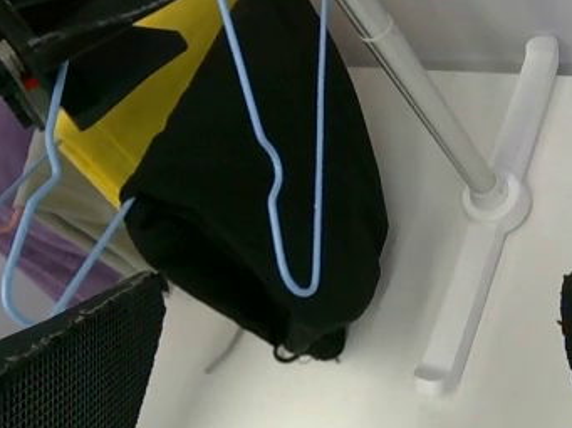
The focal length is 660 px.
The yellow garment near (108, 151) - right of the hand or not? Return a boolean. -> False
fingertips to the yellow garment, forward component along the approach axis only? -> About 26.5 cm
